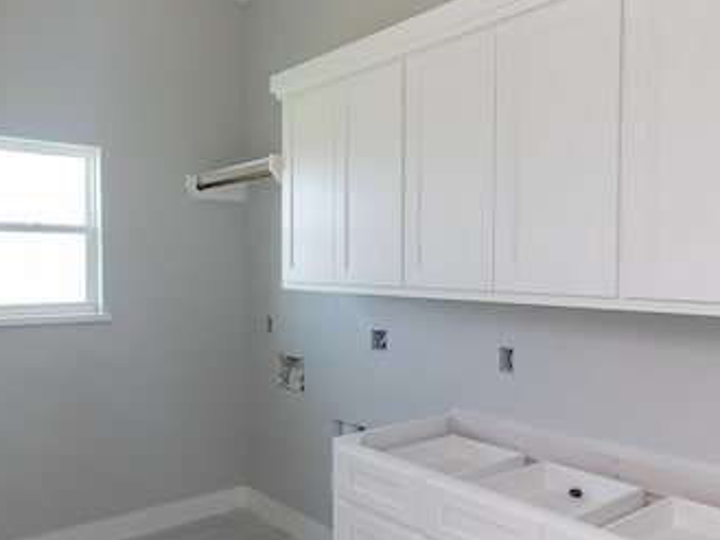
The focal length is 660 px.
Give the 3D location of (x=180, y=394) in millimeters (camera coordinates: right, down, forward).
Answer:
(-1081, 744, 3823)

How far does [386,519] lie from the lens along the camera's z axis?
218 centimetres

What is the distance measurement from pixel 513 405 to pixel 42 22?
9.76 ft

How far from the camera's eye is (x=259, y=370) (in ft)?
13.1

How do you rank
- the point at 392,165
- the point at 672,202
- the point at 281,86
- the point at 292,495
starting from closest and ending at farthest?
1. the point at 672,202
2. the point at 392,165
3. the point at 281,86
4. the point at 292,495

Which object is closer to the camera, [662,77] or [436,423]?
[662,77]

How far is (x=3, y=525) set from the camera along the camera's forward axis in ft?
10.5

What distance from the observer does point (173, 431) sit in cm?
380

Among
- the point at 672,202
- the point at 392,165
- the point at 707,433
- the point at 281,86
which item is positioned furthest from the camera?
the point at 281,86

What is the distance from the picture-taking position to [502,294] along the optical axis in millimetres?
2173

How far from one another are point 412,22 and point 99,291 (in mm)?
2225

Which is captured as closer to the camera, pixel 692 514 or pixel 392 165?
pixel 692 514

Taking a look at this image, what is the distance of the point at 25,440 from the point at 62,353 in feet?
1.58

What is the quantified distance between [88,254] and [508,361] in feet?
7.66

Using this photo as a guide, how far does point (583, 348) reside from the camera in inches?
94.0

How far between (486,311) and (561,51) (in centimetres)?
108

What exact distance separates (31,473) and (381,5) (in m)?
2.97

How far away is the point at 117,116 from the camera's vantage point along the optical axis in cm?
356

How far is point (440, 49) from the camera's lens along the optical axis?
7.66 ft

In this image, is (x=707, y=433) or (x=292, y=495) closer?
(x=707, y=433)

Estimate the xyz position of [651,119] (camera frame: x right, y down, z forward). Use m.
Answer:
(0.76, -0.40, 1.81)

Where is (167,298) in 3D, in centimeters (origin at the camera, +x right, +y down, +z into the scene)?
(-114, 17, 376)

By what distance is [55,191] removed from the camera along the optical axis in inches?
135
